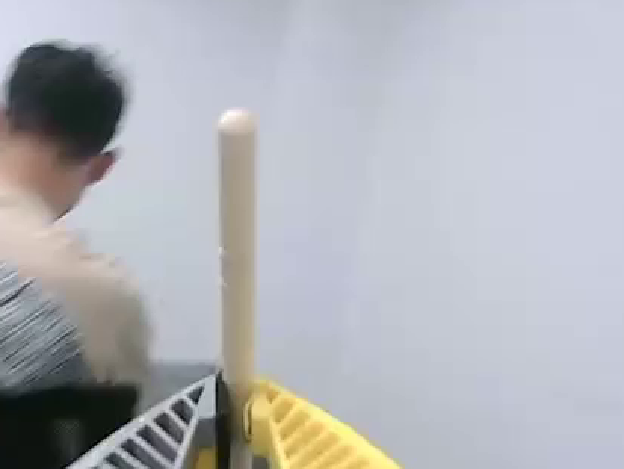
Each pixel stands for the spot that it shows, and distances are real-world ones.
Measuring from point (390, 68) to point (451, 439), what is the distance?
2.363ft

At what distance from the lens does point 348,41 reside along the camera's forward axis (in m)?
1.533

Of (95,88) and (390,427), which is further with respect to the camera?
(390,427)

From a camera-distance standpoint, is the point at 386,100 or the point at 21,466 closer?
the point at 21,466

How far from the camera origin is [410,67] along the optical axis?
1.345 meters

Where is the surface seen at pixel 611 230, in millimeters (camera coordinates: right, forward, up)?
(381, 910, 4)

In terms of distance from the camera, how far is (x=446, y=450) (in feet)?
3.879

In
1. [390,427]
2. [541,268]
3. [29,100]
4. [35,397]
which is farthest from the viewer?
[390,427]

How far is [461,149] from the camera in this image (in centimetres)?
119.5

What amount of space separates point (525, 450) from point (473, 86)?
0.584 meters

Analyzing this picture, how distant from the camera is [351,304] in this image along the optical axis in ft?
4.853

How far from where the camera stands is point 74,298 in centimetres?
60.9

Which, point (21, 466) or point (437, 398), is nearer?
point (21, 466)

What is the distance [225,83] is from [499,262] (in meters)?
0.939

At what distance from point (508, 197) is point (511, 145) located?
79 mm

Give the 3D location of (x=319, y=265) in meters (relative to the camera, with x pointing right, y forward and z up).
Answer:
(0.017, 1.588, -0.072)

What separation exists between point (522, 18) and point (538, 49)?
67 mm

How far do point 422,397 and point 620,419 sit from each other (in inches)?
16.47

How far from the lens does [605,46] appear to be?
949 mm

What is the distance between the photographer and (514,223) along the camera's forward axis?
3.509 ft

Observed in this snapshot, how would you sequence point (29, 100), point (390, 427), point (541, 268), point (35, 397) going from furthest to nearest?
point (390, 427) → point (541, 268) → point (29, 100) → point (35, 397)

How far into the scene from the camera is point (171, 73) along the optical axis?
68.36 inches

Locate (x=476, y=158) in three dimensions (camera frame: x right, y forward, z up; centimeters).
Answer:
(26.9, 115.7, 12.4)
